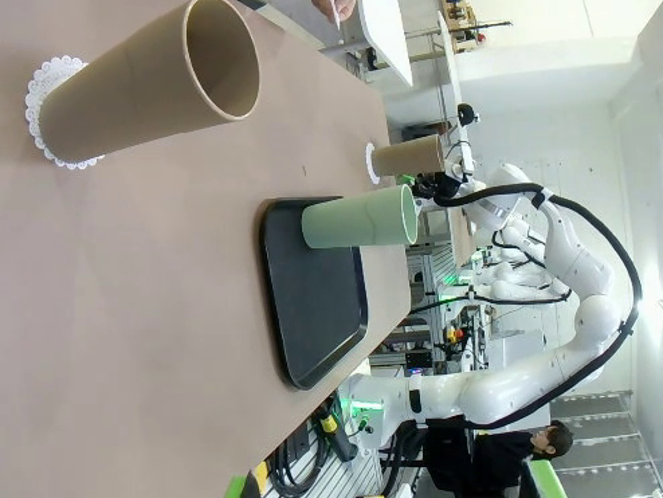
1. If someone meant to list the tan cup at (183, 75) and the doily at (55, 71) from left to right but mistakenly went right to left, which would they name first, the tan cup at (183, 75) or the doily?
The tan cup
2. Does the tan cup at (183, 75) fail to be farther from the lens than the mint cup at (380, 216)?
Yes
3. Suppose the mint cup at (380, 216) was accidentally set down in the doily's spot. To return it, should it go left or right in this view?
Right
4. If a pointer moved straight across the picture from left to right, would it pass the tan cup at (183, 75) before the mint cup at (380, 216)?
Yes
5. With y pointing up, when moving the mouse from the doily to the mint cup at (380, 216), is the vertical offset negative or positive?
Negative
